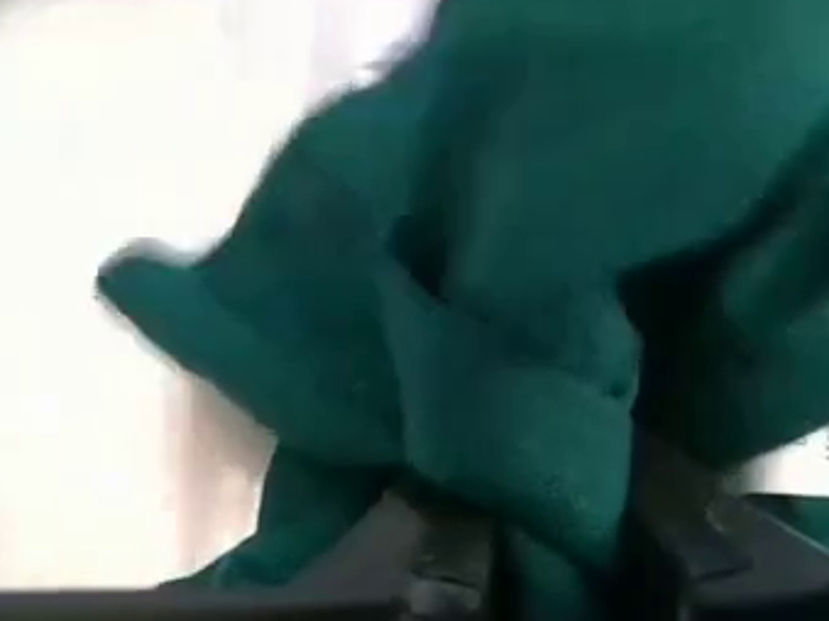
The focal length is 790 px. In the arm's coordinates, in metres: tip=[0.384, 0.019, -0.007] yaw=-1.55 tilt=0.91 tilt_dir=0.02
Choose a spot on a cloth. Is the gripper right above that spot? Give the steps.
Cloth: pixel (703, 177)
Spot straight below the gripper: (539, 421)
Error right in the picture ≈ 0.014 m
Error up in the picture ≈ 0.013 m
Picture right, in the arm's axes = (cos(yaw), sin(yaw)) = (cos(-1.55), sin(-1.55)) = (0.021, -1.000)
Picture up, in the arm's axes = (-sin(yaw), cos(yaw)) = (1.000, 0.021)
Move = error right × picture right + error up × picture up = 0.014 × (0.021, -1.000) + 0.013 × (1.000, 0.021) = (0.013, -0.014) m
Goal = tip + move = (0.384, 0.019) + (0.013, -0.014) = (0.397, 0.005) m
Distance to move = √(0.013² + (-0.014)²) = 0.019 m
Lined up (within 0.02 m)? 0.019 < 0.02, so yes
